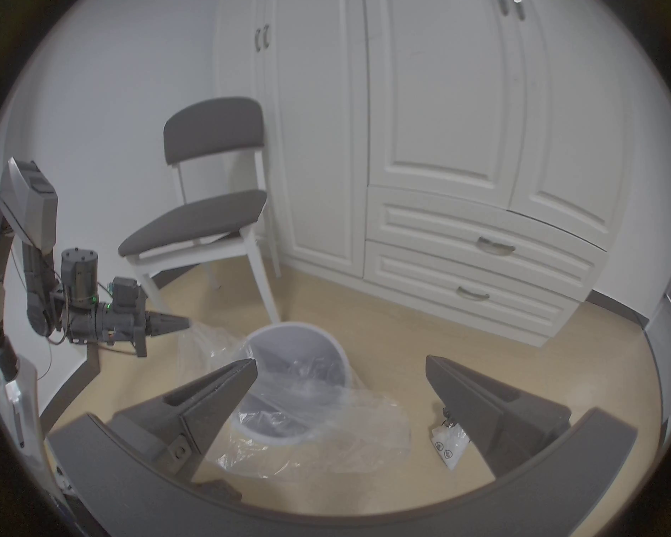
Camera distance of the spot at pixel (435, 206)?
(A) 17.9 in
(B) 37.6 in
A
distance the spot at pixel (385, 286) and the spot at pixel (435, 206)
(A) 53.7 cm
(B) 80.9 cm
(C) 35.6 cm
C
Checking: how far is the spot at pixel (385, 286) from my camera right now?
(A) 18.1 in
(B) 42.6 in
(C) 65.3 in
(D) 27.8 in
D
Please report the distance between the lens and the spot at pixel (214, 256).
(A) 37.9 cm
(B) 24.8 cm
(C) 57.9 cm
A
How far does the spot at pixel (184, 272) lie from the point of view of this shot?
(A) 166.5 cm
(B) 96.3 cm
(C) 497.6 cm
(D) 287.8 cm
B
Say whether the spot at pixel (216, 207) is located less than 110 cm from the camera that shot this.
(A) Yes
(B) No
A
